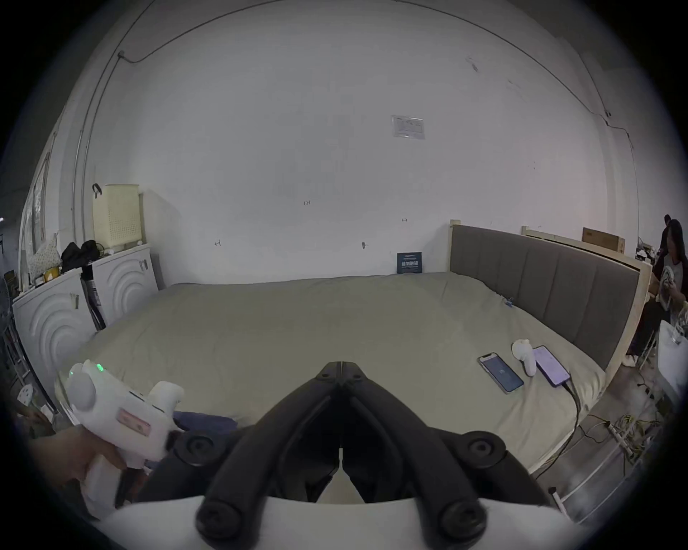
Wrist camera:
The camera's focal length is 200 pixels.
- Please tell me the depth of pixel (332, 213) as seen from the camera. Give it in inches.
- About 47.2 in from the camera.
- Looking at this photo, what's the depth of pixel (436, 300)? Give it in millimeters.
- It's roughly 803 mm from the lens.
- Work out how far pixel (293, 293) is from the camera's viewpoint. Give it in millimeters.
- 996 mm or so.
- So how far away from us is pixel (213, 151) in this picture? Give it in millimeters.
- 1009 mm or so.
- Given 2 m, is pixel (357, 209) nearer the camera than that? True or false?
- true
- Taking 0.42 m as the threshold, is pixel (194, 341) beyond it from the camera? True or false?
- true
